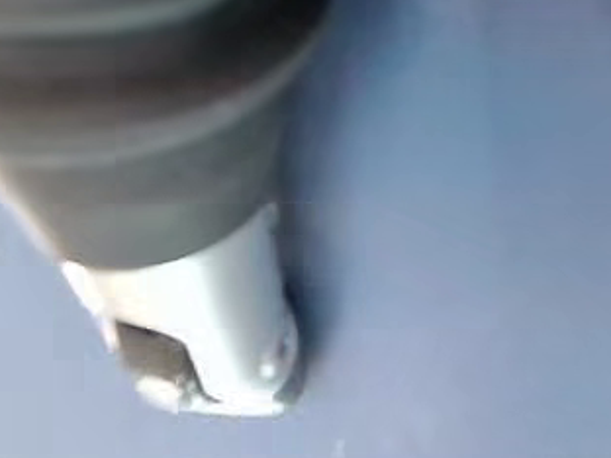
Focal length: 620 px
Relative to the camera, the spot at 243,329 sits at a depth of 10 centimetres.
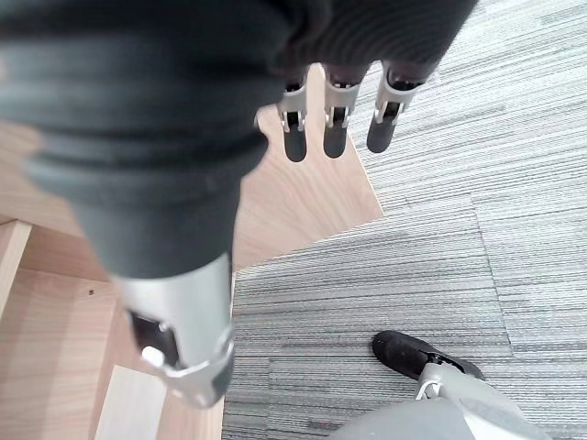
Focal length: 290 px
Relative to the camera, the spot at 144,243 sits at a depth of 6 centimetres.
